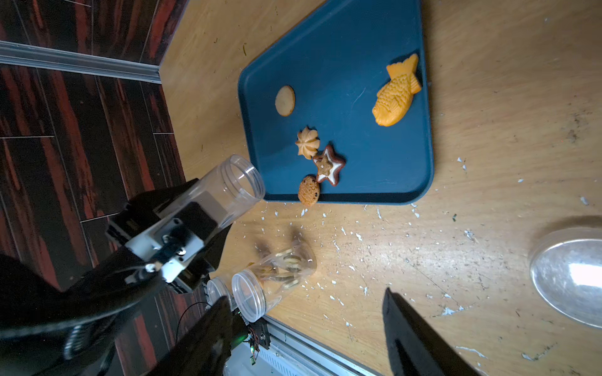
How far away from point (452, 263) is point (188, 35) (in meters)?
0.66

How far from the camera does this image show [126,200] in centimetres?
66.3

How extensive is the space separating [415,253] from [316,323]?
0.24 meters

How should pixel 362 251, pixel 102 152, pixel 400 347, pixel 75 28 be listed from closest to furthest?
pixel 400 347 → pixel 362 251 → pixel 75 28 → pixel 102 152

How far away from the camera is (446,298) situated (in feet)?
0.74

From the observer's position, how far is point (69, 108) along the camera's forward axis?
59.6 centimetres

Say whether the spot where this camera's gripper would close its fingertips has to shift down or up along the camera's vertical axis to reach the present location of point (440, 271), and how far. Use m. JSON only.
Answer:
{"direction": "down", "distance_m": 0.034}

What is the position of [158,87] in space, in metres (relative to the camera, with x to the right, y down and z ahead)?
(-0.526, -0.329, 0.754)

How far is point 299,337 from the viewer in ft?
1.39

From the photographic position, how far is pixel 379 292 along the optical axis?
0.922 ft

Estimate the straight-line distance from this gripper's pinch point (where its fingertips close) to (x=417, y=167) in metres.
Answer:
0.18

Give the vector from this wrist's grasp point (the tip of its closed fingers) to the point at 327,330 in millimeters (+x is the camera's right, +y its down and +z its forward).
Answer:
(39, 182, 270)

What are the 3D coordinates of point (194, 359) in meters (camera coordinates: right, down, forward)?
(-0.036, 0.053, 0.068)

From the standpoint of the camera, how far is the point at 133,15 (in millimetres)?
513

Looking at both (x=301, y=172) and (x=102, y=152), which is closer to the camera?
(x=301, y=172)

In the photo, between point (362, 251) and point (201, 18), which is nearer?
point (362, 251)

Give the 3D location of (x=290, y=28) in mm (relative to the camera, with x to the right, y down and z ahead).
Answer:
(-20, -207, 297)

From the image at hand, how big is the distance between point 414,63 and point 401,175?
0.334 feet

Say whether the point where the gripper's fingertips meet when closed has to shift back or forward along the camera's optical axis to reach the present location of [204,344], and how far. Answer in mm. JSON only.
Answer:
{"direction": "back", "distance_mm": 21}

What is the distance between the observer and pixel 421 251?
233mm

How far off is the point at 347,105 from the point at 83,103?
800 mm

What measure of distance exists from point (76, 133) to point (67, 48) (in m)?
0.21

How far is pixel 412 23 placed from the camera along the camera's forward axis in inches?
7.78

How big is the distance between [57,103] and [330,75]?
78.6 centimetres

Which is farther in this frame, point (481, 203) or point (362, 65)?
point (362, 65)

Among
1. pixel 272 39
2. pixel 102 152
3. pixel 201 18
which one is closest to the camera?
pixel 272 39

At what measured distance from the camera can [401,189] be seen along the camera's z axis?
0.23m
